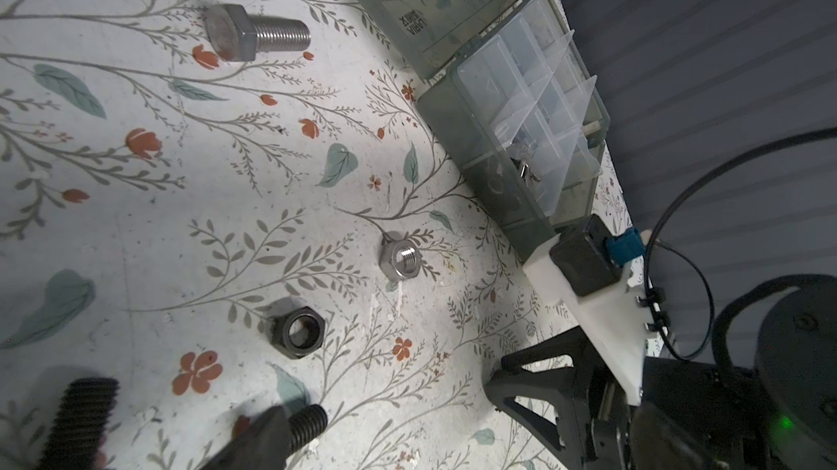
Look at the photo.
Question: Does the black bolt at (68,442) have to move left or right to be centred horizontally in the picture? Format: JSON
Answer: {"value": "right"}

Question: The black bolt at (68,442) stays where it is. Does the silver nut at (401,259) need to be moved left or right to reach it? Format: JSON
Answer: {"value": "left"}

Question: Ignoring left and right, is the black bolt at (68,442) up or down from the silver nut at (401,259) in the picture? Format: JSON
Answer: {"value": "down"}

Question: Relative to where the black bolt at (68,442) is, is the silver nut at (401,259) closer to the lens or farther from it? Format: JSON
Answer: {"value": "farther"}

